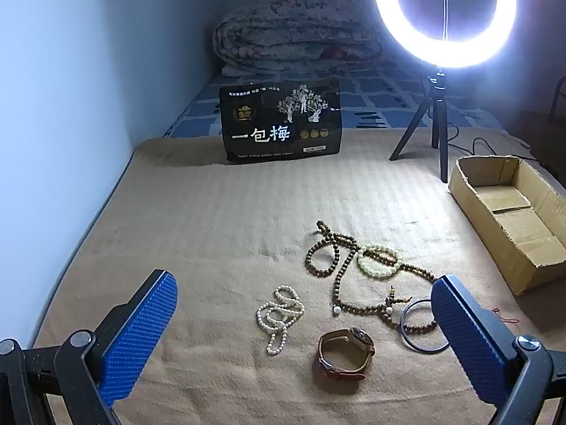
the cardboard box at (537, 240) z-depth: 0.39 m
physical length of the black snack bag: 0.24 m
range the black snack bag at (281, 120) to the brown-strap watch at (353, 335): 0.42 m
